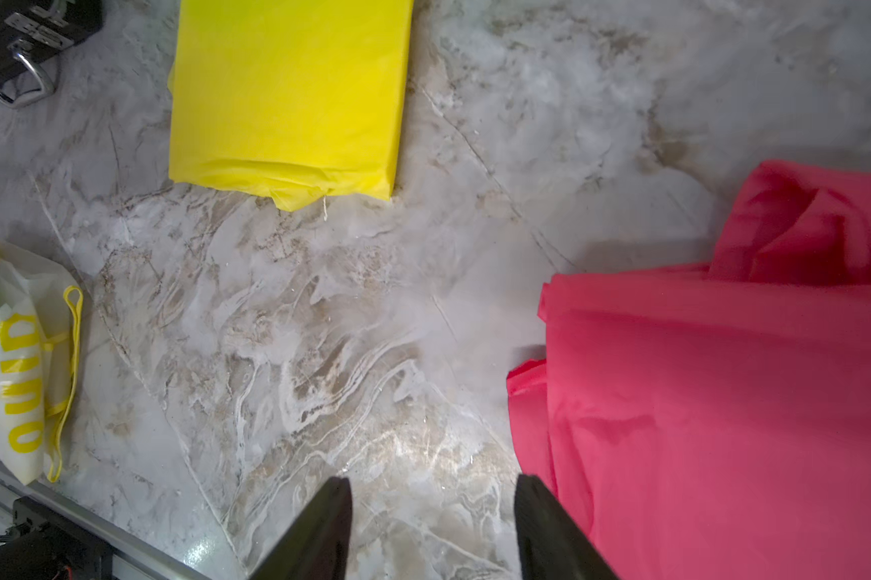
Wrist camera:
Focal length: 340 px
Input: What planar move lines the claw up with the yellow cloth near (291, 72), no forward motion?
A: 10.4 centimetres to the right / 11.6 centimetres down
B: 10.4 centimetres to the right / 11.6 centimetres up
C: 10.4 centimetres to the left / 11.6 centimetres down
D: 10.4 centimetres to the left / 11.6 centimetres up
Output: D: 10.4 centimetres to the left / 11.6 centimetres up
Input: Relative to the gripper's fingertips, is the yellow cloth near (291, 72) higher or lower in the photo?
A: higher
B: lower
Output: A: higher
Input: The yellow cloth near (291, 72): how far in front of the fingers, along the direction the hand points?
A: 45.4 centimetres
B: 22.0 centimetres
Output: B: 22.0 centimetres
